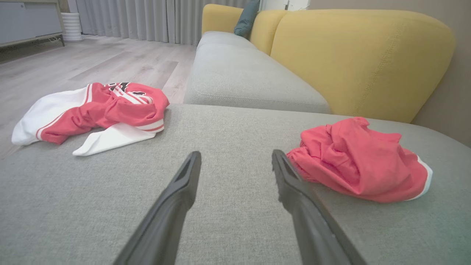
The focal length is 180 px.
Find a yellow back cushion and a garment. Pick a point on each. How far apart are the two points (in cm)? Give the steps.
Yellow back cushion: at (370, 55), depth: about 58.6 cm
Garment: at (350, 157), depth: about 21.1 cm
Difference in the image plane: about 43.9 cm
Depth difference = 58.6 - 21.1 = 37.5 cm
Total distance = sqrt(difference in the image plane^2 + depth difference^2) = sqrt(43.9^2 + 37.5^2) = 57.7 cm
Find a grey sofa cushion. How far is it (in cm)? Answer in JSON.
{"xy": [77, 201], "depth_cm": 19.2}
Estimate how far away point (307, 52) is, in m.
0.964
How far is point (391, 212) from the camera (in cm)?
22.8
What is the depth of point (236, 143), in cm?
30.4
